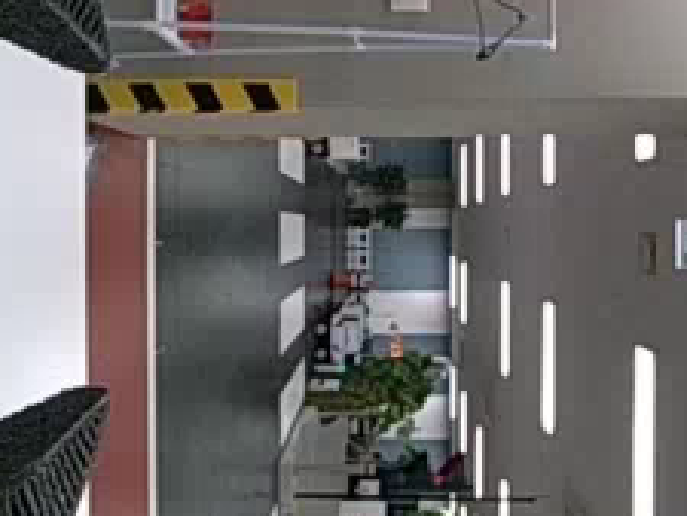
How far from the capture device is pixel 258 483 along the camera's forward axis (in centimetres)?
568.2

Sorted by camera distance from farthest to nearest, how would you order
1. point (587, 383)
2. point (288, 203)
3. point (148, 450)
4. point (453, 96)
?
1. point (288, 203)
2. point (587, 383)
3. point (148, 450)
4. point (453, 96)

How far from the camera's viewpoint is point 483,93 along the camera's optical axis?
2.054 metres

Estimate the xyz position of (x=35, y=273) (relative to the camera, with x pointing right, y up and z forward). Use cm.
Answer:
(-25.9, -1.2, 56.6)

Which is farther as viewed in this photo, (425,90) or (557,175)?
(557,175)

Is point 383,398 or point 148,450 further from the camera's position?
point 383,398

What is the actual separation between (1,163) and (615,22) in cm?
198.0

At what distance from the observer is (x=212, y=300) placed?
4248 mm

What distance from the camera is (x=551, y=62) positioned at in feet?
6.652

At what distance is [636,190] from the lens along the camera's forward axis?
13.593 ft

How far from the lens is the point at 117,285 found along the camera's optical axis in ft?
9.147

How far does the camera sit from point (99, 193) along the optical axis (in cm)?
259.1

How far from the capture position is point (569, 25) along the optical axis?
6.619 ft

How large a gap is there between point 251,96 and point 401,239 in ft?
29.328

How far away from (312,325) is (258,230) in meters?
4.040

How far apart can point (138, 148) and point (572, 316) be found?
13.282 ft

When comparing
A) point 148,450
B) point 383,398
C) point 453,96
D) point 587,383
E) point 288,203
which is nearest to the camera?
point 453,96

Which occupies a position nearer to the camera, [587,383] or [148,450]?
[148,450]

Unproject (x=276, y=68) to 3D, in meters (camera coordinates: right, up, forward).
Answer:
(-0.213, 0.605, 2.093)

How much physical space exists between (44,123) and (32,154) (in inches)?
1.28

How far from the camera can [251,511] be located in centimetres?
540.5

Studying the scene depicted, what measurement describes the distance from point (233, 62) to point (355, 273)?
8969 mm

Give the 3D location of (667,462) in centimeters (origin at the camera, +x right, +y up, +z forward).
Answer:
(185.3, -117.0, 375.3)
